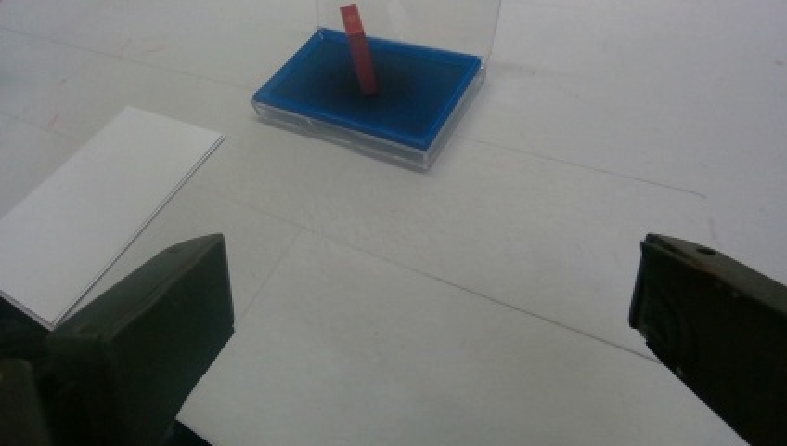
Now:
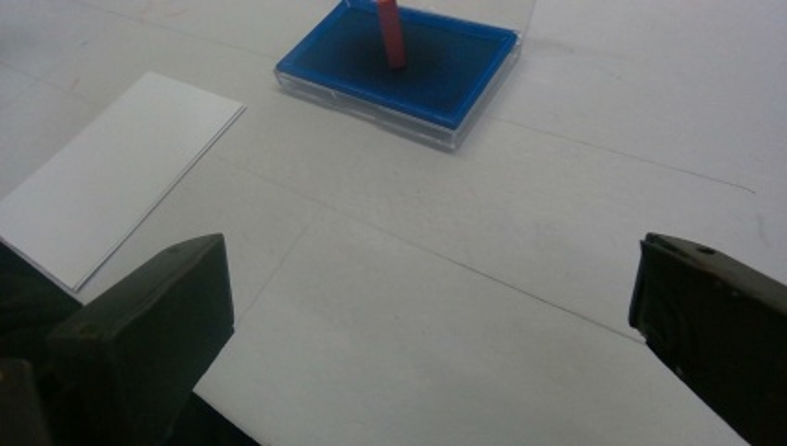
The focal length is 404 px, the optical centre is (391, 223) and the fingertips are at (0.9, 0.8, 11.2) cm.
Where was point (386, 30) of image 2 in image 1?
[357, 60]
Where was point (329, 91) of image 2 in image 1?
[305, 119]
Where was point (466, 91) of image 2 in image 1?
[436, 114]
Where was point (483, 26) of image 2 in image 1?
[449, 53]
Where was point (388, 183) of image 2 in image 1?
[365, 203]
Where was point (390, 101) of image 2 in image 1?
[364, 126]
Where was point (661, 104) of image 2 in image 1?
[617, 120]
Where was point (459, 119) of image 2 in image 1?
[429, 141]
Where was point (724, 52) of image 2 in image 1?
[671, 70]
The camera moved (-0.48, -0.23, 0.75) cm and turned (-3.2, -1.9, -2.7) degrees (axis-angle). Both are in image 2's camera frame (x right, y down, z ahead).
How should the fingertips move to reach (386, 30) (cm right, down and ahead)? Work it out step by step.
In image 1: (357, 60)
Lens distortion: small
Corrected for the turn = (357, 60) rotated by (3.2, 1.9, 2.7) degrees = (378, 32)
Disparity in x = 378 - 386 = -8 px, too small to triangulate
Estimated depth: about 22.7 cm
Right of the camera = (x - centre x) * depth / focal length = (386 - 391) * 22.7 / 404 = -0.3 cm
Down from the camera = (y - centre y) * depth / focal length = (30 - 223) * 22.7 / 404 = -10.8 cm
Offset = (right, down, depth) - fingertips = (-0.3, -10.8, 22.7) - (0.9, 0.8, 11.2) = (-1.2, -11.6, 11.5) cm
Between the fingers? no
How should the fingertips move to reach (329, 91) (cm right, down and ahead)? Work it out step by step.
In image 1: (305, 119)
Lens distortion: small
Corrected for the turn = (305, 119) rotated by (3.2, 1.9, 2.7) degrees = (323, 92)
Disparity in x = 323 - 329 = -6 px, too small to triangulate
Estimated depth: about 25.0 cm
Right of the camera = (x - centre x) * depth / focal length = (329 - 391) * 25.0 / 404 = -3.8 cm
Down from the camera = (y - centre y) * depth / focal length = (91 - 223) * 25.0 / 404 = -8.2 cm
Offset = (right, down, depth) - fingertips = (-3.8, -8.2, 25.0) - (0.9, 0.8, 11.2) = (-4.7, -9.0, 13.8) cm
Between the fingers? no
